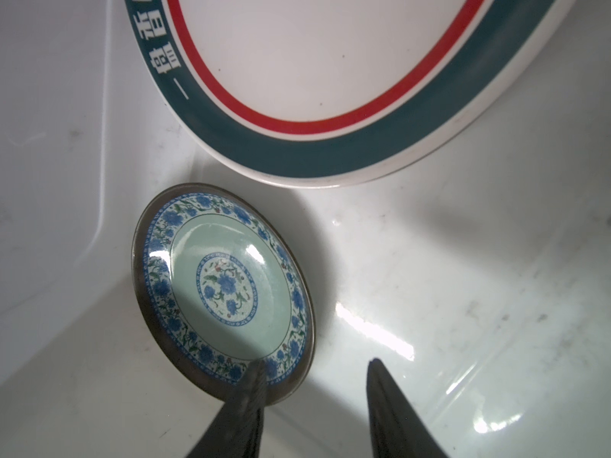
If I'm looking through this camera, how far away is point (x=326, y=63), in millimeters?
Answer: Looks like 107 millimeters.
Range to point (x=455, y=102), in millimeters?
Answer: I'd say 84 millimeters.
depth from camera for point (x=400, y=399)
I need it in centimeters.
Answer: 7.3 centimeters.
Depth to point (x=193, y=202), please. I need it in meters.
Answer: That's 0.172 meters.
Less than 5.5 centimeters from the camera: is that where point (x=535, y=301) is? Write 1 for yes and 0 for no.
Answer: 0
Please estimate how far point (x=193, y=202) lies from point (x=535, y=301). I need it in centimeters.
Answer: Around 19.3 centimeters, point to point.
